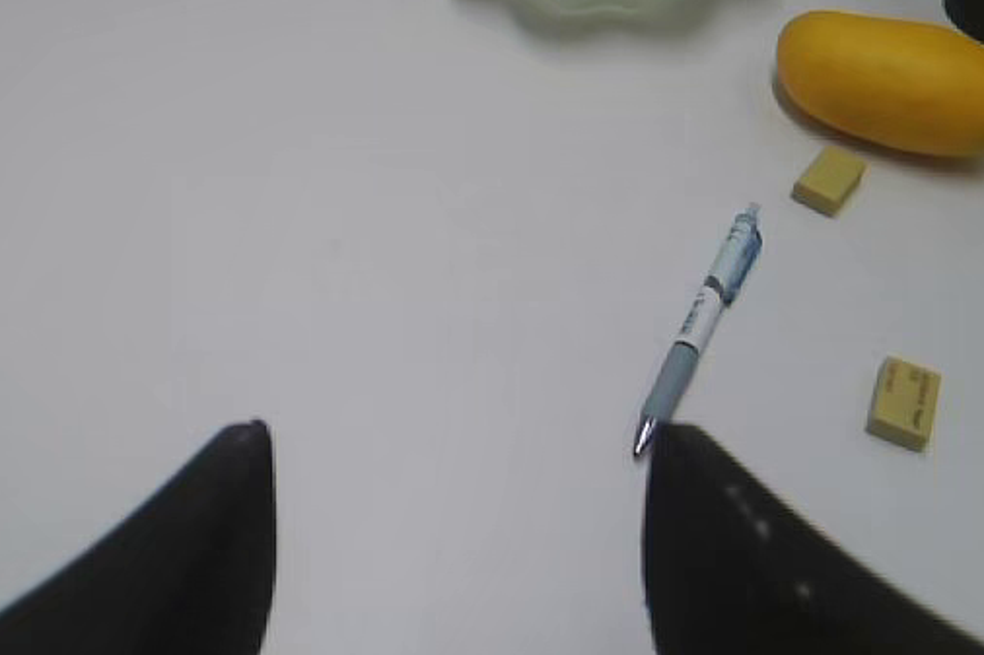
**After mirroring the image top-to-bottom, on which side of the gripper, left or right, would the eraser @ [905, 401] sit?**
right

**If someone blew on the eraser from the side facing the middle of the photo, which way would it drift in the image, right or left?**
right

